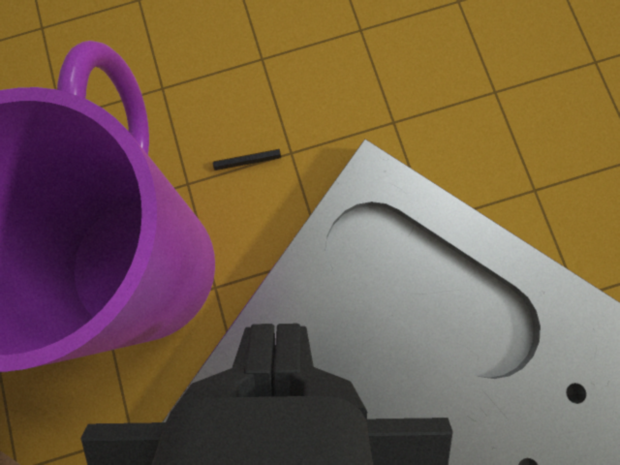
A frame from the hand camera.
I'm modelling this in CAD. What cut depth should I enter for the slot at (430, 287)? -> ~0.8 cm
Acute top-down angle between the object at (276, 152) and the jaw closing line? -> ~10°
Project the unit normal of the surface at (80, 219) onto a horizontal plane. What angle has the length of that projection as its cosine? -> ~3°
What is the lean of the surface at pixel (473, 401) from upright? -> ~90°
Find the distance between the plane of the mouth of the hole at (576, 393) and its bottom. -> ~1.3 cm
